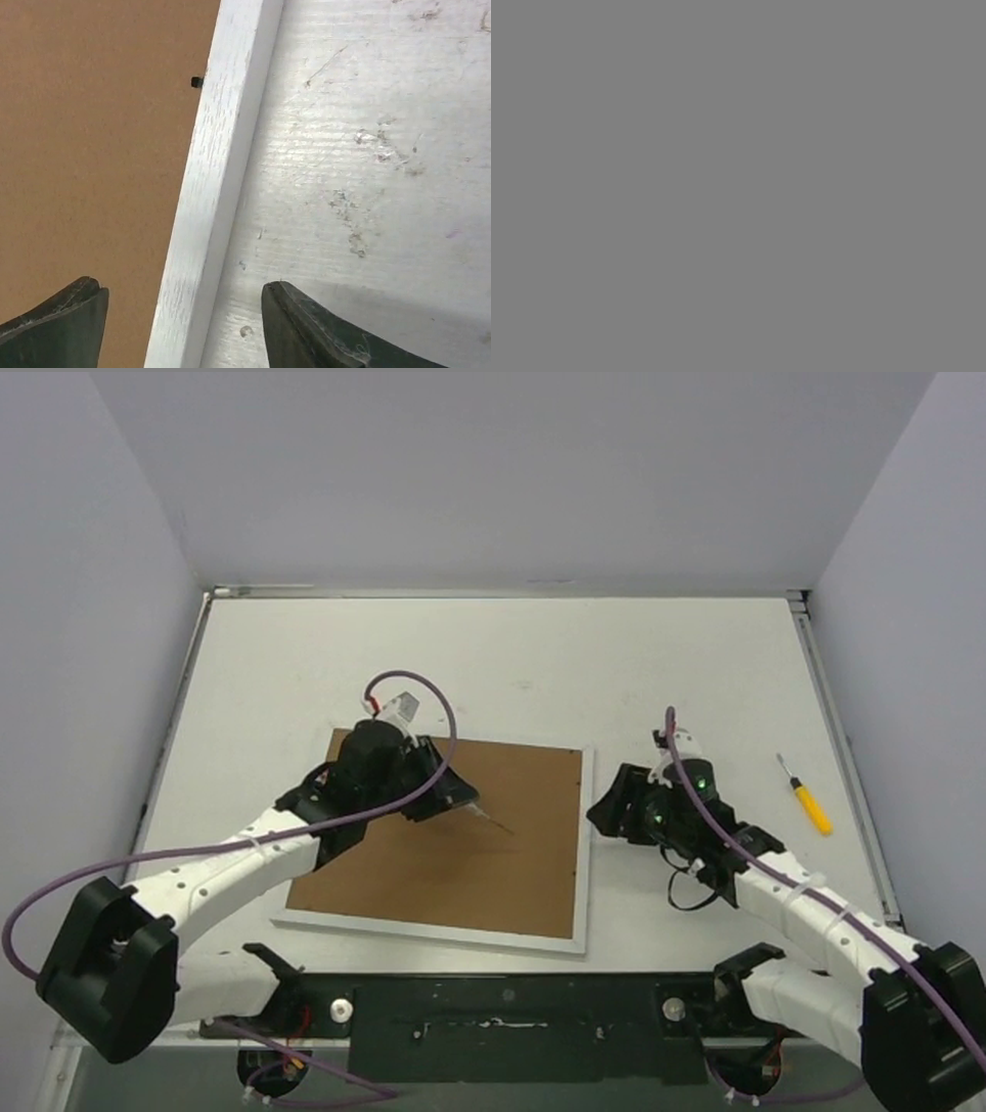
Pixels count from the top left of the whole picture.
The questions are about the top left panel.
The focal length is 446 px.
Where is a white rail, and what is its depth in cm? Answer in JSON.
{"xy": [212, 191], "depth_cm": 19.7}
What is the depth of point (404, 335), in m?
0.180
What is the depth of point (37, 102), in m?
0.234
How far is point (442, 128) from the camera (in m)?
0.170
